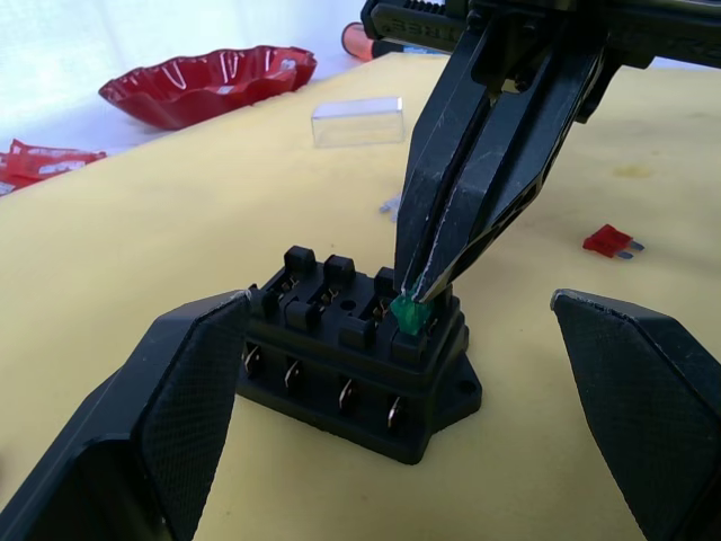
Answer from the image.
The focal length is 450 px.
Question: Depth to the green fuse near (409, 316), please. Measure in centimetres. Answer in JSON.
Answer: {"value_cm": 11.7}

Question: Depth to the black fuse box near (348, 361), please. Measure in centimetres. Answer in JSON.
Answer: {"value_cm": 12.6}

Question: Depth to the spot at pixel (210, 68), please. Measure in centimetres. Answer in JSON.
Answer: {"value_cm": 56.4}

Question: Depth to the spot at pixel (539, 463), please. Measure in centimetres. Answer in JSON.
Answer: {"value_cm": 11.5}

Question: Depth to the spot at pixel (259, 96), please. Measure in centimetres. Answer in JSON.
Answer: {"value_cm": 45.3}

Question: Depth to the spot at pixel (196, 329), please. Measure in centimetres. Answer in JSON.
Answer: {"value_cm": 7.3}

